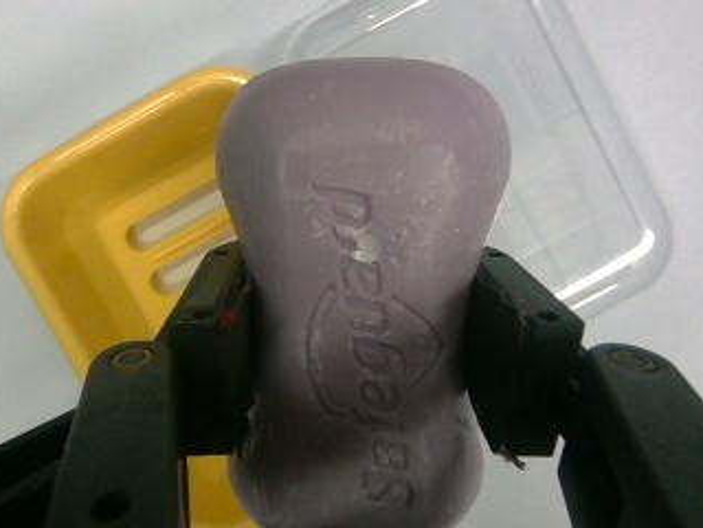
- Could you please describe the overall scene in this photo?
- A dark two-fingered gripper is holding a pale purple bar with lettering pressed into its surface. Behind it, a yellow slotted dish and a clear plastic lid or tray rest on a white surface.
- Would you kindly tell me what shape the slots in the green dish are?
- The dish is yellow; its slots are elongated.
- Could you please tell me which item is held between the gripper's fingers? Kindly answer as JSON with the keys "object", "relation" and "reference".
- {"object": "purple bar of soap", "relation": "between", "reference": "gripper fingers"}
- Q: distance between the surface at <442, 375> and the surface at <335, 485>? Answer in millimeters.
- ~24 mm
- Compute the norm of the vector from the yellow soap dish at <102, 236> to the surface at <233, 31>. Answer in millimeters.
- ~86 mm
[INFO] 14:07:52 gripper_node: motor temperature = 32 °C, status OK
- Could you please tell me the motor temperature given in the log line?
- 32 °C
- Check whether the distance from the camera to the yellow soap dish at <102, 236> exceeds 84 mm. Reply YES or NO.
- YES
